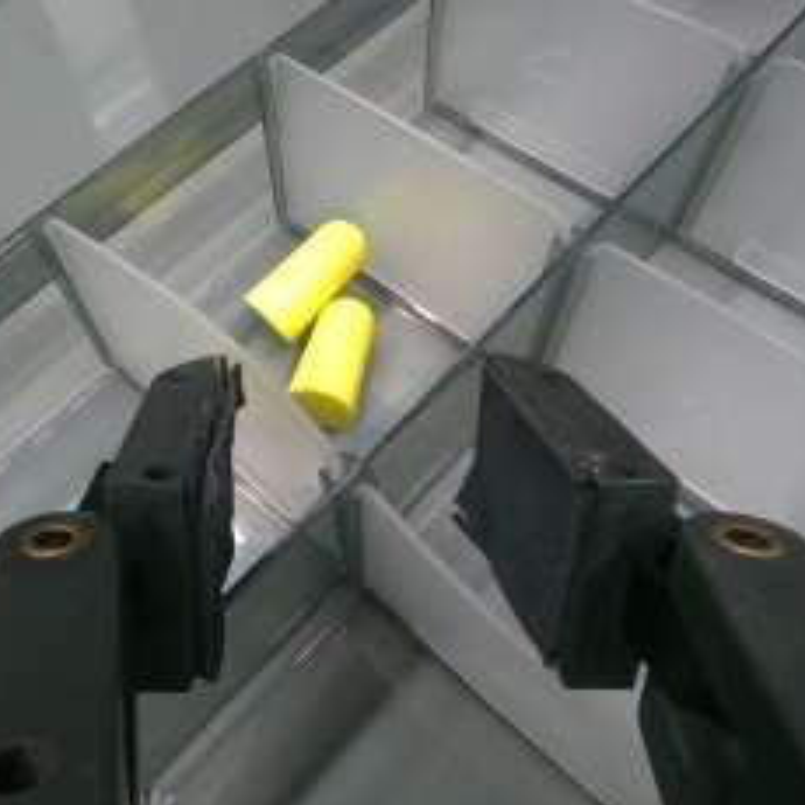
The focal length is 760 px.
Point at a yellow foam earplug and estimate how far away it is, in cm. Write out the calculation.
Position in the image: (313, 274)
Edges: (269, 320), (358, 231)
Size in the image = √((358 - 269)² + (320 - 231)²) = 126 px
Real size ≈ 2.4 cm
Depth = focal length × real size / size in the image = 760 × 2.4 / 126 = 14.5 cm
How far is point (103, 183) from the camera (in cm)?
12.1
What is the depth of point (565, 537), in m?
0.065
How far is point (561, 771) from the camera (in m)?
0.110
